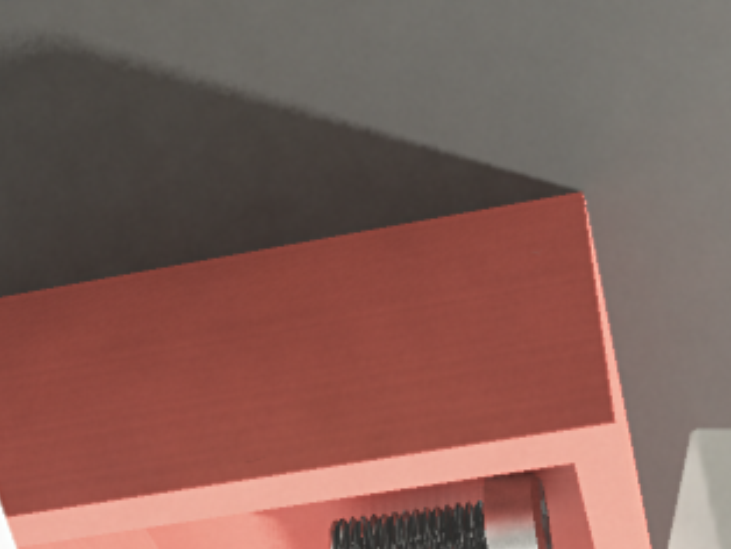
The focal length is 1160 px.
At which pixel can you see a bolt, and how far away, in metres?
(452, 538), 0.266 metres

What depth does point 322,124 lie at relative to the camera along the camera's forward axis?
0.726 feet

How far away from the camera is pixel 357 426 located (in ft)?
0.634

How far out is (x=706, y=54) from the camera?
206 millimetres

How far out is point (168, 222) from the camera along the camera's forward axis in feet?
0.781

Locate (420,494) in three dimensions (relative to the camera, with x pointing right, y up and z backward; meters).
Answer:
(0.013, -0.053, -0.281)

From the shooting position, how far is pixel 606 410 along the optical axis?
0.591 feet

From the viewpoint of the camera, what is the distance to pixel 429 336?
0.675ft

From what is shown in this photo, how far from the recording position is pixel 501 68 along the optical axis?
0.693 ft

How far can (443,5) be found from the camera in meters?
0.204
